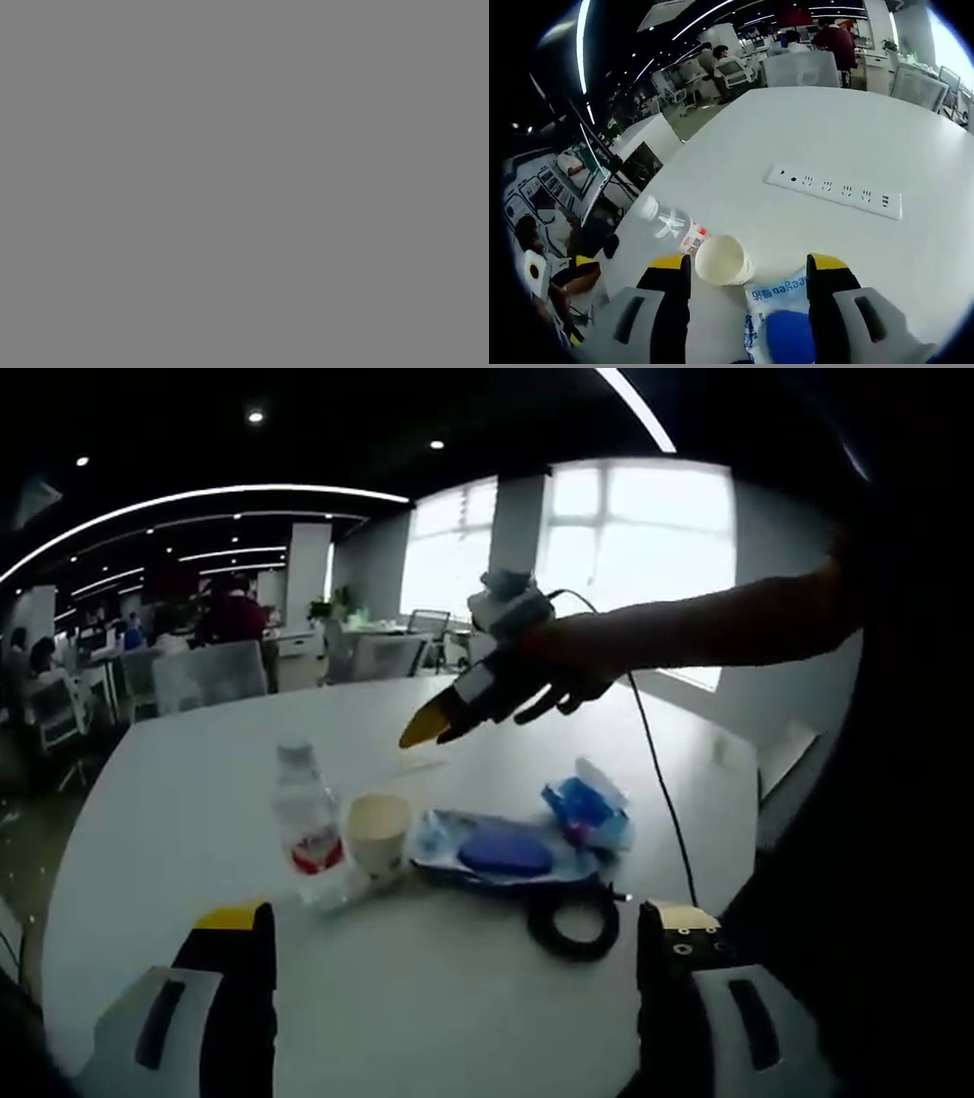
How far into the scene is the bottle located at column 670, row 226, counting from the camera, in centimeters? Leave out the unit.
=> 18.8
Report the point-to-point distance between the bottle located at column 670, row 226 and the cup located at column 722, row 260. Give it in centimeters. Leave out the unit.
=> 8.3
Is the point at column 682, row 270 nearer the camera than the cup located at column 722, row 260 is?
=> yep
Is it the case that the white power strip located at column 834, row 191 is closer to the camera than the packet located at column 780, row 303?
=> nope
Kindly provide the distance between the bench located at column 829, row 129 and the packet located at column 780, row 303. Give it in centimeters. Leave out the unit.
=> 44.5
